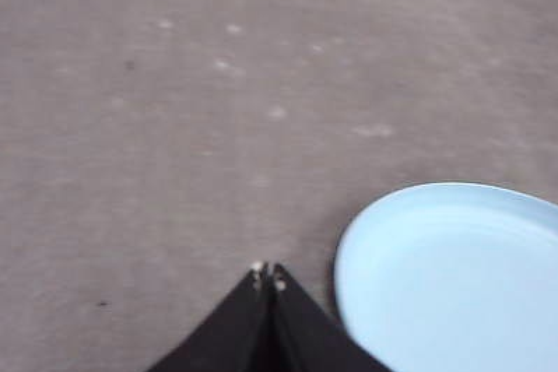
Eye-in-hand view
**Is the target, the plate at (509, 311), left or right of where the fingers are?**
Right

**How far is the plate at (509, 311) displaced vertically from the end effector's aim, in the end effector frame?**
5.5in down

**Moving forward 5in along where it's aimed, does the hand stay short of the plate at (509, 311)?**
Yep

